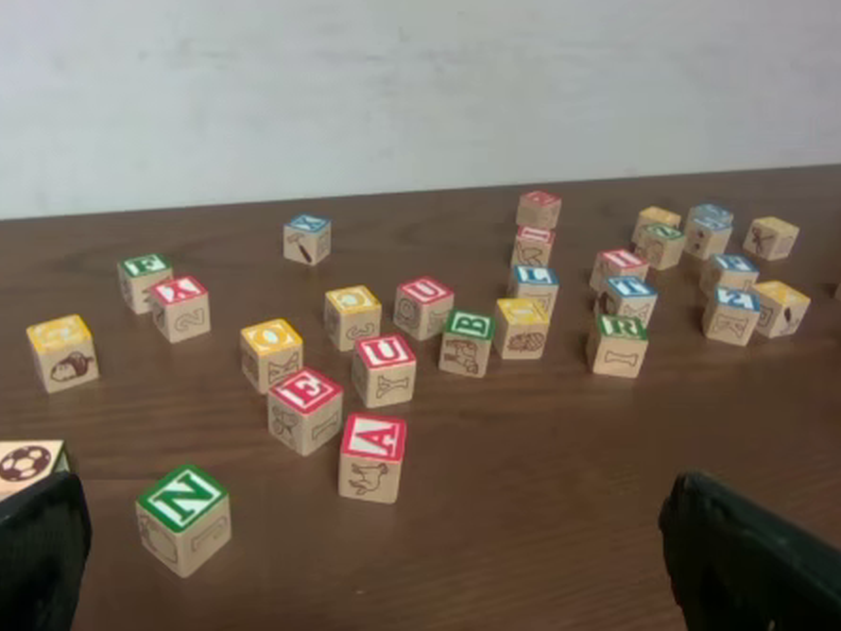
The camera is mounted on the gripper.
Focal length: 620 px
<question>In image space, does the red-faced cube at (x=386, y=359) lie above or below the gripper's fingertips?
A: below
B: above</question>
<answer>B</answer>
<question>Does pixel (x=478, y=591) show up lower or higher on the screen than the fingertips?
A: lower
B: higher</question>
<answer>A</answer>
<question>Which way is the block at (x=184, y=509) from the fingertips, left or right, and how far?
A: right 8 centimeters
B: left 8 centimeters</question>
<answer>B</answer>
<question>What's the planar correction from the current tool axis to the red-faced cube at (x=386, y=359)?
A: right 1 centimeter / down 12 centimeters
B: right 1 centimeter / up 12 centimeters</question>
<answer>A</answer>
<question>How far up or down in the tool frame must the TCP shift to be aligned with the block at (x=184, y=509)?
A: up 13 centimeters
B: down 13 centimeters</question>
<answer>B</answer>
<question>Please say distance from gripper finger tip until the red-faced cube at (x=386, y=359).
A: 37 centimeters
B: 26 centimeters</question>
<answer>B</answer>
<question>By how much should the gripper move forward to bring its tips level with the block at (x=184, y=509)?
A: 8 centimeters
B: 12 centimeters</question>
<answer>B</answer>
